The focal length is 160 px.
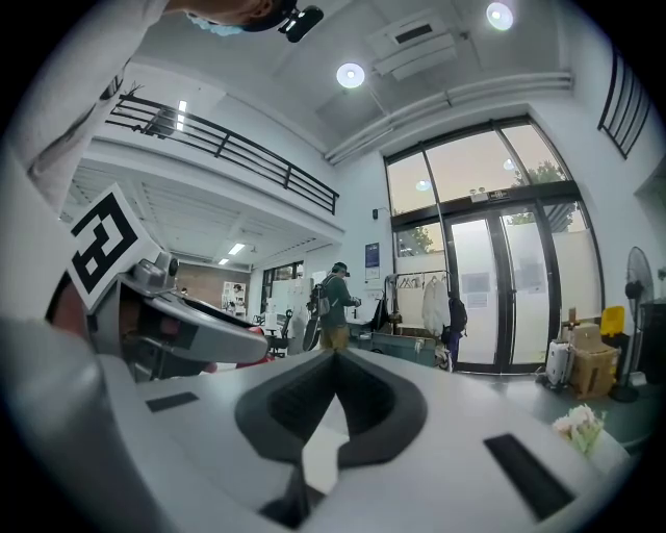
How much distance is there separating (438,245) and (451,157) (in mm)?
1932

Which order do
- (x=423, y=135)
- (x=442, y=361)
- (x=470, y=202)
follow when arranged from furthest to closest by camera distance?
(x=423, y=135), (x=470, y=202), (x=442, y=361)

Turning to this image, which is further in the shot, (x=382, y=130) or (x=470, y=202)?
(x=382, y=130)

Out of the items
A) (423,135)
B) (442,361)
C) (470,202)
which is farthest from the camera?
(423,135)

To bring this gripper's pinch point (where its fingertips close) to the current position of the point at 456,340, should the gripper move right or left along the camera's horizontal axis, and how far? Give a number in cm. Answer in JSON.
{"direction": "right", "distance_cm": 167.0}

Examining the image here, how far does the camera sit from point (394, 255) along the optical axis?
2.869 m

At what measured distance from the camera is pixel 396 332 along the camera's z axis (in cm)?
250.0

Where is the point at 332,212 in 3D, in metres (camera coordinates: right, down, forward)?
(-0.081, -1.361, 3.649)

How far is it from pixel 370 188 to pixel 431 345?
3173 millimetres

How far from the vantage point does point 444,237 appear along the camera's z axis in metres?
2.296

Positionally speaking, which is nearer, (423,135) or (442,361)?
(442,361)

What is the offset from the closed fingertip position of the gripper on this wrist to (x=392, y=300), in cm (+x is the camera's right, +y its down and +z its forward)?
(94.8, 45.7, 238.1)

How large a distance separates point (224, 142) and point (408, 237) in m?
3.650

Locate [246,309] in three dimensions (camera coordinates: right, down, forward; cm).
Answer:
(-349.3, 156.7, 554.2)

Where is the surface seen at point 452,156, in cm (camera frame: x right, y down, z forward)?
(234.8, -228.1, 233.4)

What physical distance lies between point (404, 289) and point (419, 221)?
132.1cm

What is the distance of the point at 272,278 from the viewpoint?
210.97 inches

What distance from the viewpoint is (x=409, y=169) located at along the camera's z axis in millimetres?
2980

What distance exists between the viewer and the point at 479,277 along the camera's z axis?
6.182ft

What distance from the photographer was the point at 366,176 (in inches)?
132.60

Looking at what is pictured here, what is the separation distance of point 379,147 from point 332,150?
1204 mm

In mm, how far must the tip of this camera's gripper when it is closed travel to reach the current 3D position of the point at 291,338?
3764

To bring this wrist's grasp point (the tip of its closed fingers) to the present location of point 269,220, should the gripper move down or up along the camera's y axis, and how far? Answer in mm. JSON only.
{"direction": "up", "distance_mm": 895}

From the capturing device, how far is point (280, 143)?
2.747 m

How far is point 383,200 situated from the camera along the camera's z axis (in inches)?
116.28

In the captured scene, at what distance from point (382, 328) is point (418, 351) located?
0.783 meters

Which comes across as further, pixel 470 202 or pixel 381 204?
pixel 381 204
